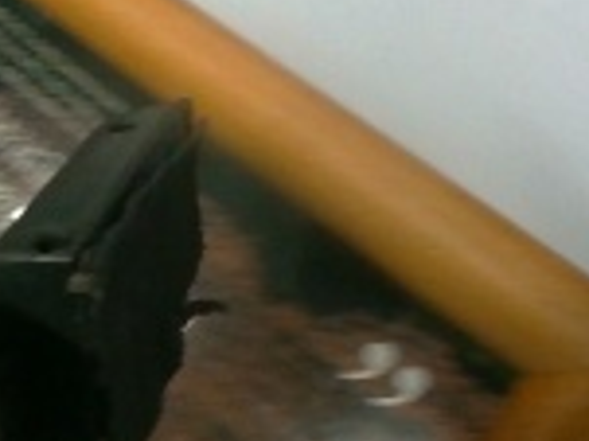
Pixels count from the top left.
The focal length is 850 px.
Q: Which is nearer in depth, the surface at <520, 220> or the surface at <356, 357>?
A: The surface at <356, 357>.
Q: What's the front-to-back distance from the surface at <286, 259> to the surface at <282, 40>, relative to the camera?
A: Approx. 8.8 centimeters.
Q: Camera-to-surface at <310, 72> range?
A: Approx. 21.5 centimeters.
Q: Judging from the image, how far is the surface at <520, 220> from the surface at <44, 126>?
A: Approx. 10.3 centimeters.
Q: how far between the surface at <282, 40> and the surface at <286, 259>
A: Approx. 10.3 centimeters.
